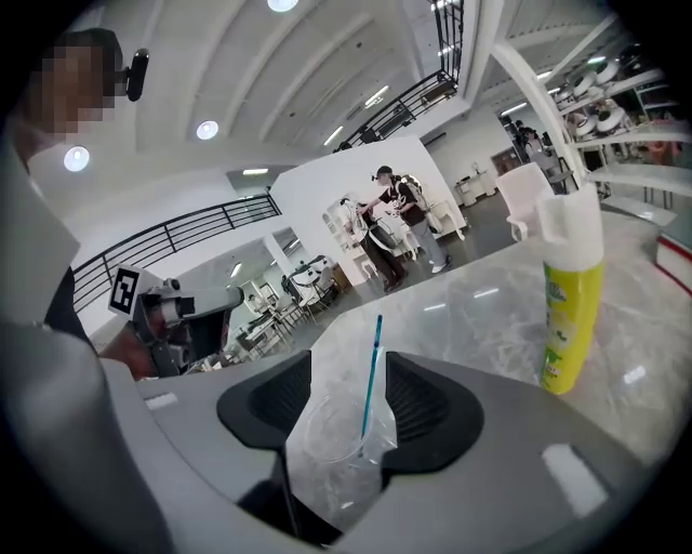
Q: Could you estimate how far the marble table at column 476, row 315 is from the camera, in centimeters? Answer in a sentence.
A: In camera coordinates, the marble table at column 476, row 315 has a depth of 31.0 centimeters.
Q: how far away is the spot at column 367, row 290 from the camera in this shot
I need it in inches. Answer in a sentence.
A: Relative to the camera, the spot at column 367, row 290 sits at a depth of 126.8 inches.
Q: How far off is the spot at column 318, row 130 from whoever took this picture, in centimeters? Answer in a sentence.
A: The distance between the lens and the spot at column 318, row 130 is 579.6 centimeters.
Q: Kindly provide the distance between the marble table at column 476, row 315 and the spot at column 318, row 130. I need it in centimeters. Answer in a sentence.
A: distance from the marble table at column 476, row 315 to the spot at column 318, row 130 is roughly 859.8 centimeters
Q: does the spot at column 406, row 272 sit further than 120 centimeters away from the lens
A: yes
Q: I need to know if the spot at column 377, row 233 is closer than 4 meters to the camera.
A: yes
